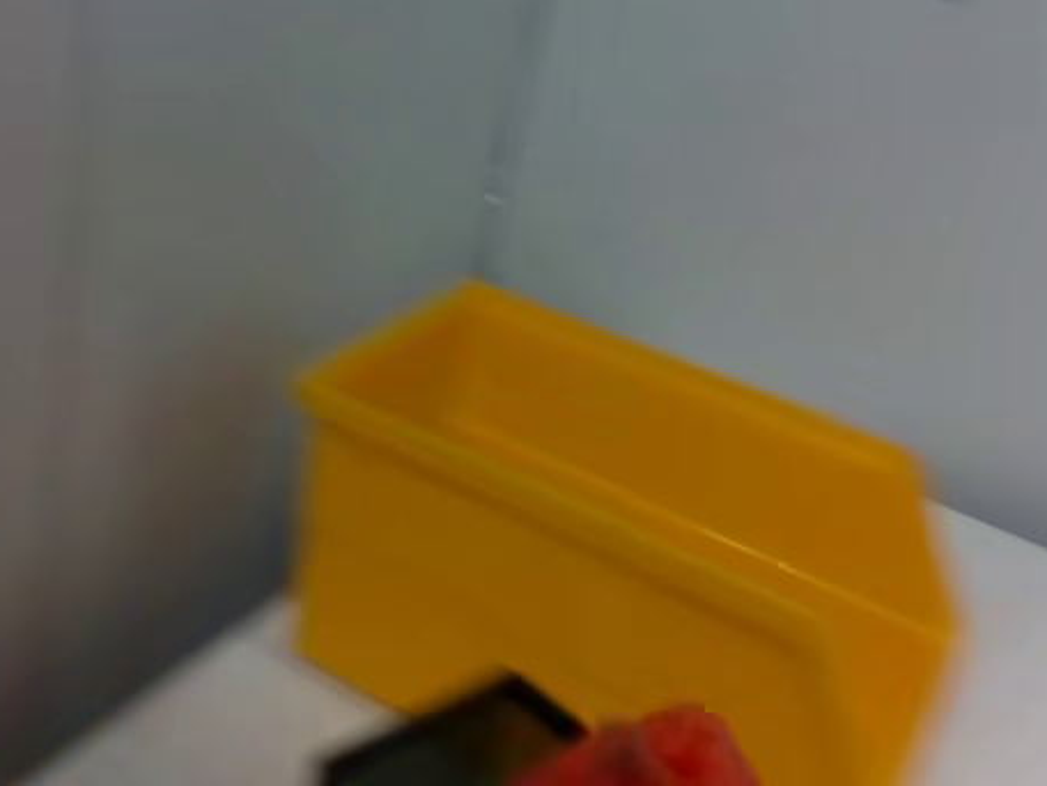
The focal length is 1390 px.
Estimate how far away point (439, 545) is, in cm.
46.7
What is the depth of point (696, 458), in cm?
53.9
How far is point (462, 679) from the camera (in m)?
0.48
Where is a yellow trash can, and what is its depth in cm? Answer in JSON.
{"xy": [614, 555], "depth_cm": 42.9}
